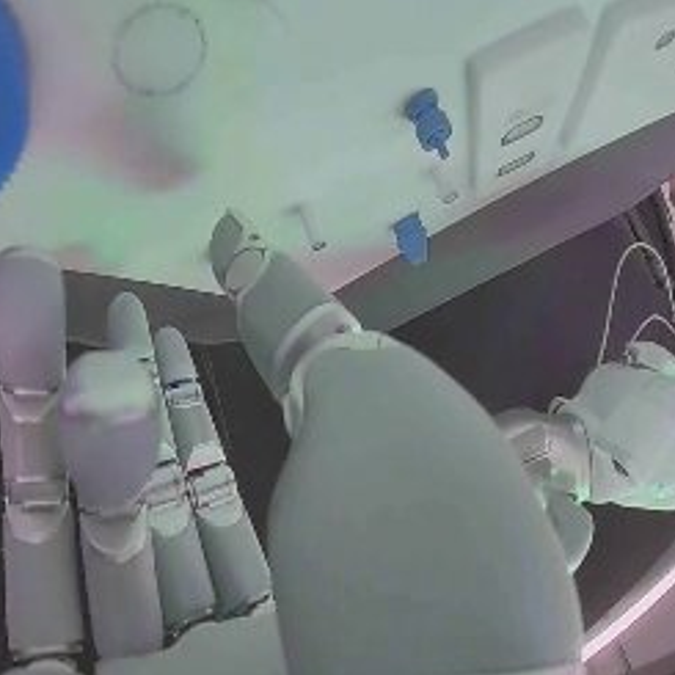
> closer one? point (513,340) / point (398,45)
Point (398,45)
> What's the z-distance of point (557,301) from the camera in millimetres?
Approx. 671 millimetres
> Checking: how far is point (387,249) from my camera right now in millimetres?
Approx. 294 millimetres
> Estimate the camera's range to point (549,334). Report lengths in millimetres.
Approx. 691 millimetres
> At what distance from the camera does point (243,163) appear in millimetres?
Approx. 130 millimetres
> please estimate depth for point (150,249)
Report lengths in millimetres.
Approx. 148 millimetres
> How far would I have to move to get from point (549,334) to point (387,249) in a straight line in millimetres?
Approx. 556 millimetres
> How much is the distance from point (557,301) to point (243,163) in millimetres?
Approx. 715 millimetres
